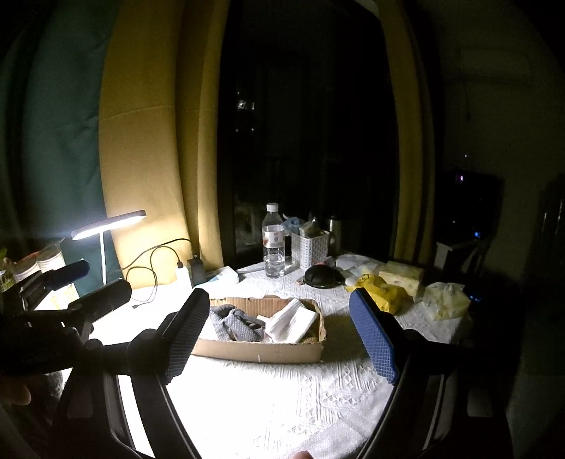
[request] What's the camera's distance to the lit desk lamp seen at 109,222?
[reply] 27.8 centimeters
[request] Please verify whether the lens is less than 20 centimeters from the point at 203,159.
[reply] no
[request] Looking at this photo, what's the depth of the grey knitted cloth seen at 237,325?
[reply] 37.3 centimeters
